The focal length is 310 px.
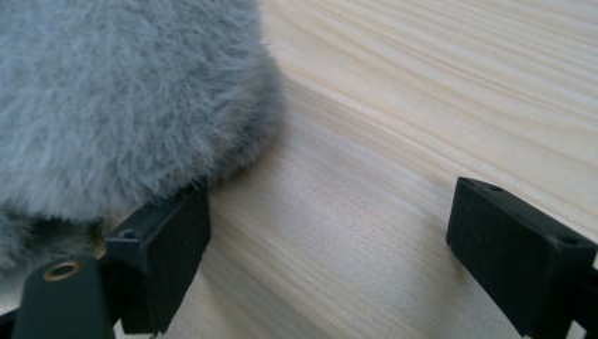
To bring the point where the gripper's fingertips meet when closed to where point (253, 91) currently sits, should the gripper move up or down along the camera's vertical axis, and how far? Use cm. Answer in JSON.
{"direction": "up", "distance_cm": 2.7}

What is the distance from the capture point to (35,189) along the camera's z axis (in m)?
0.065

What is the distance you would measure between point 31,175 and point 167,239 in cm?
3.1

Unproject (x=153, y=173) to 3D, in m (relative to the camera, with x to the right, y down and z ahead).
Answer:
(-0.033, 0.001, 0.070)

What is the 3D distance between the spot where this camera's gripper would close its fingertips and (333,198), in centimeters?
0.6

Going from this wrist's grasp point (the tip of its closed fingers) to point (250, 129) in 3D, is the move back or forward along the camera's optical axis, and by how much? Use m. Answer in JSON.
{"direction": "back", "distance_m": 0.018}

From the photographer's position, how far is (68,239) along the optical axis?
86 mm

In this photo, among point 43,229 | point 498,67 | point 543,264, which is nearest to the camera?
point 543,264

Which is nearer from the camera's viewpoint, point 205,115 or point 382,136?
point 205,115

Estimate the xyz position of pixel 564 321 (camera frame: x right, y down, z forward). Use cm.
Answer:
(5.3, 3.0, 6.1)

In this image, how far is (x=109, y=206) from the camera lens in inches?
2.75

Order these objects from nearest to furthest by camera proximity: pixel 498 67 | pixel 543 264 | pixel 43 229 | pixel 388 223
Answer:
pixel 543 264 < pixel 43 229 < pixel 388 223 < pixel 498 67

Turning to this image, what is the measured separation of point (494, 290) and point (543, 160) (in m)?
0.076

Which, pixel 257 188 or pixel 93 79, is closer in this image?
pixel 93 79

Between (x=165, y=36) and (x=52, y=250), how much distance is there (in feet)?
0.217

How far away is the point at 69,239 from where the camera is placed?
0.087 metres

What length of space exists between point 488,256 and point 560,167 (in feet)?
0.242

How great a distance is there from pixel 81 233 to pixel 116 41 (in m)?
0.056

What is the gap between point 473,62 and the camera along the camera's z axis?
0.145 metres

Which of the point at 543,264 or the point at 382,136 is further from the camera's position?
the point at 382,136

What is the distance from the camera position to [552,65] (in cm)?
14.4

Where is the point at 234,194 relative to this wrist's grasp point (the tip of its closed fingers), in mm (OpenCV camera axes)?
(-32, 3, 2)

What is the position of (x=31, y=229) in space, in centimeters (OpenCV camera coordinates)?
(-6.9, 1.6, 7.9)

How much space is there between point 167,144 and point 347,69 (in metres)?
0.099

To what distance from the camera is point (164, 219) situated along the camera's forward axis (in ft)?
0.217

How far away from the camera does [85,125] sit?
7.3 centimetres

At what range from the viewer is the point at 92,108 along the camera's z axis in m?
0.075
